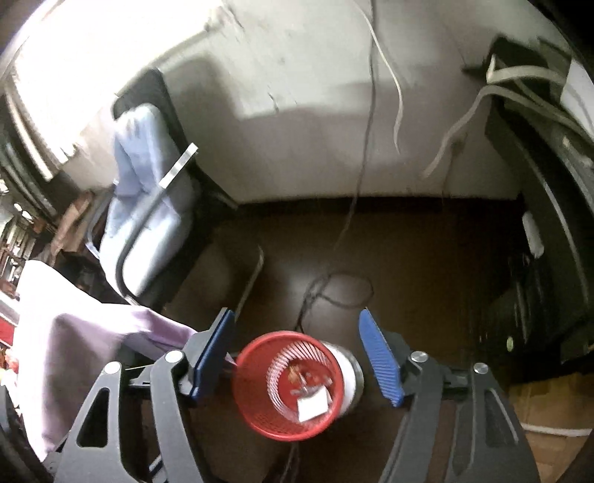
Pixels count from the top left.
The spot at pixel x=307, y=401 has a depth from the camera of 40 cm.
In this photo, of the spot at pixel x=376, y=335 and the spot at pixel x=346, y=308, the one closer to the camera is the spot at pixel x=376, y=335.
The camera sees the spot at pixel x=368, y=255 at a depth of 92 cm.
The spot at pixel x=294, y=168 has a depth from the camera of 87 cm.
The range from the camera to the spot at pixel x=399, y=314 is 76 cm.
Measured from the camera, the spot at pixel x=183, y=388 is 6 cm away.
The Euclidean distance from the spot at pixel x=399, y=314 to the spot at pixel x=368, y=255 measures 28 cm.
